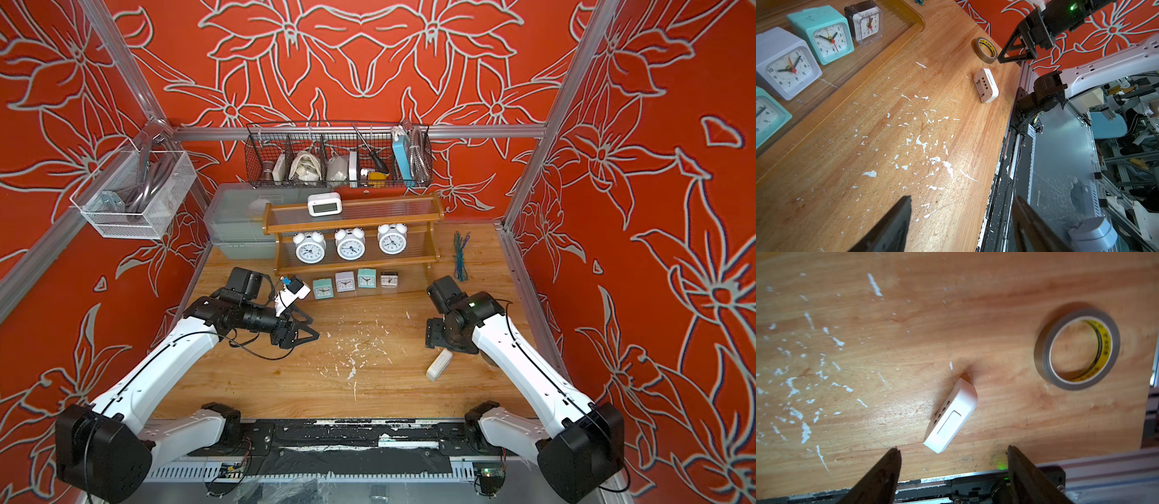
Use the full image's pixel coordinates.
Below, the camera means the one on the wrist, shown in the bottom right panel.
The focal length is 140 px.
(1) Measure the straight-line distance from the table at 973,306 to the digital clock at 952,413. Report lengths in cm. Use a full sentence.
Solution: The real-world distance between the table at 973,306 and the digital clock at 952,413 is approximately 13.5 cm.
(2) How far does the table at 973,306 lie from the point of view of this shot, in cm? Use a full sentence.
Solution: From the lens, the table at 973,306 is about 19.2 cm away.
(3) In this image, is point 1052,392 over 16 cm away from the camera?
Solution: Yes.
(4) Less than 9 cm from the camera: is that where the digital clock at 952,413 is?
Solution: No.
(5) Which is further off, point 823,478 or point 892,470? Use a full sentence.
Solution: Checking point 823,478 against point 892,470, the farther from the camera turns out to be point 823,478.
